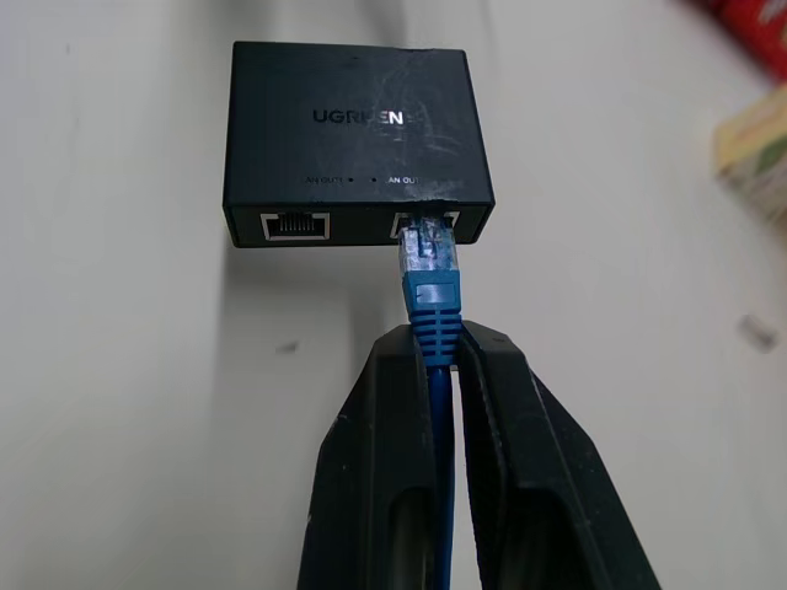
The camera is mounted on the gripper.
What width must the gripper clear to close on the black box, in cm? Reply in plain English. Roughly 5.9 centimetres.
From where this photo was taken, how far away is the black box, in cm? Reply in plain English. It's 10.8 centimetres away.
